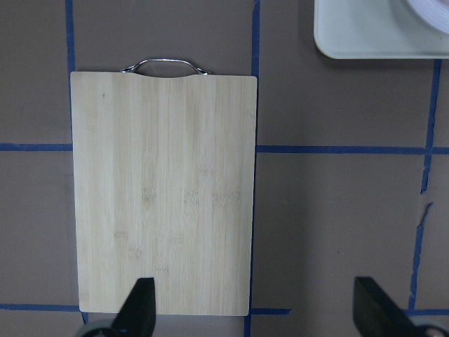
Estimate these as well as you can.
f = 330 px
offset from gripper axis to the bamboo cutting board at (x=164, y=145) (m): left: 0.10 and up: 0.06
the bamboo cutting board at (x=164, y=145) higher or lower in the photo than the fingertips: higher
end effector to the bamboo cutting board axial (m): 0.28
